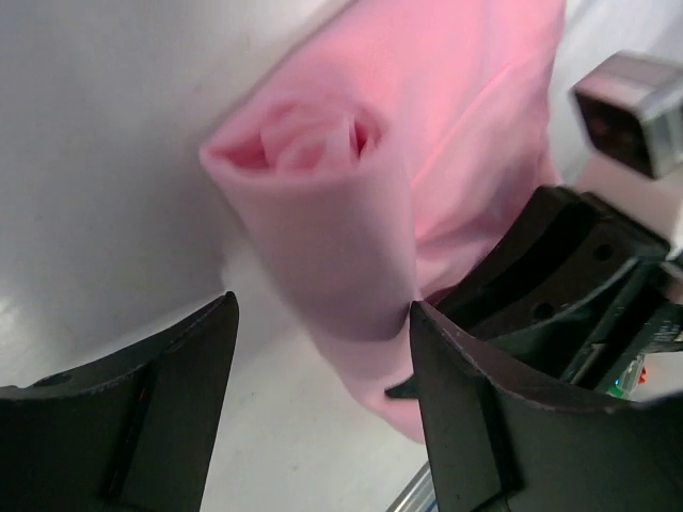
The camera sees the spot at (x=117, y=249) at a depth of 128 mm.
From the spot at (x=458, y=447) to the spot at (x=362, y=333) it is 77 mm.
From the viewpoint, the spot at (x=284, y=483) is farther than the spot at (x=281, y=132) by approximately 110 mm.
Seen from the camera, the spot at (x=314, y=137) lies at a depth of 125 mm.
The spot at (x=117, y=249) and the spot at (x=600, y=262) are 176 mm apart.
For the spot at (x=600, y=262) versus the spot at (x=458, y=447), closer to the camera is the spot at (x=458, y=447).
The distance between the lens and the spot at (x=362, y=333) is 163 mm.
